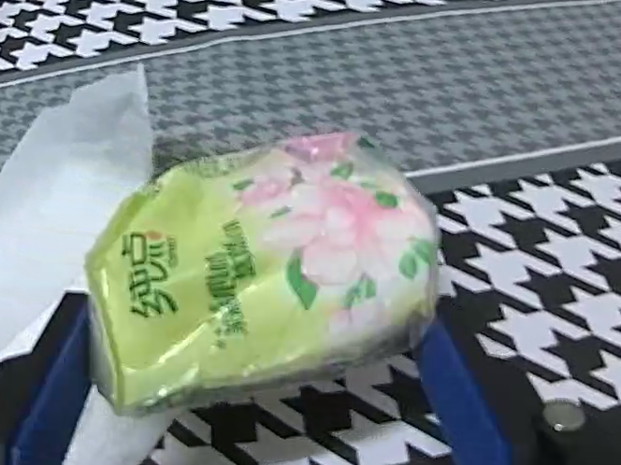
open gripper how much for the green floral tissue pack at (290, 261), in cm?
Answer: It's about 7.0 cm across.
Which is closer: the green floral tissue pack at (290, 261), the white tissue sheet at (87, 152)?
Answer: The green floral tissue pack is closest.
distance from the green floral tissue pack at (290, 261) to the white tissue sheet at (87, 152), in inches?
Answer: About 4.6 in, straight-line.
